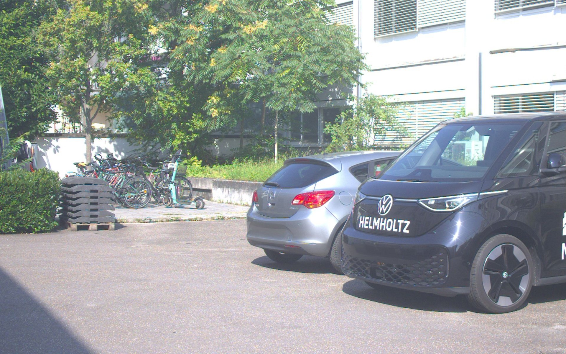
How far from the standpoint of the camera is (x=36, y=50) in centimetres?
3012

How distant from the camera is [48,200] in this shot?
17828 millimetres

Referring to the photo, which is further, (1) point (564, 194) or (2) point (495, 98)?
(2) point (495, 98)

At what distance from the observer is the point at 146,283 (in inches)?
447

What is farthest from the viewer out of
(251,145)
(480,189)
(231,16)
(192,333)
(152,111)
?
(251,145)

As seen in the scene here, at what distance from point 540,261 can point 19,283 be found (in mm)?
5642

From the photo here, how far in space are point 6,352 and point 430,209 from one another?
4100 millimetres

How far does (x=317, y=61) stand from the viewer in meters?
25.0

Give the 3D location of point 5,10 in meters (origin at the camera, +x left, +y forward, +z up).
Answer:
(8.36, 30.63, 4.91)

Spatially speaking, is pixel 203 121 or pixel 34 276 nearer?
pixel 34 276

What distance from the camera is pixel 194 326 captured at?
868 cm

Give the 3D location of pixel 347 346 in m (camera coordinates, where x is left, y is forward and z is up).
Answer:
(-0.52, 7.95, -1.36)

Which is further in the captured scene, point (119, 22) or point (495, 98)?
point (119, 22)

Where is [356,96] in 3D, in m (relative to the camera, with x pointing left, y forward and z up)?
(-1.97, 26.26, 1.99)

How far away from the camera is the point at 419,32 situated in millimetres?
27490

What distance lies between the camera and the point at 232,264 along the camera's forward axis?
13.6 metres

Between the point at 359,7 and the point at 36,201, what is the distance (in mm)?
14994

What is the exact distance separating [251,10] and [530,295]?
18.7 meters

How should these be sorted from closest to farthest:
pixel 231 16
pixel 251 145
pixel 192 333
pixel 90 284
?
1. pixel 192 333
2. pixel 90 284
3. pixel 231 16
4. pixel 251 145

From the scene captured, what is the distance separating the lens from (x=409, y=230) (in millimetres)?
9558

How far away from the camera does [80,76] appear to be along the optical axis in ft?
84.9

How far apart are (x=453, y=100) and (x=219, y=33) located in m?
6.44

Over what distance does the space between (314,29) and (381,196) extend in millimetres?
18014
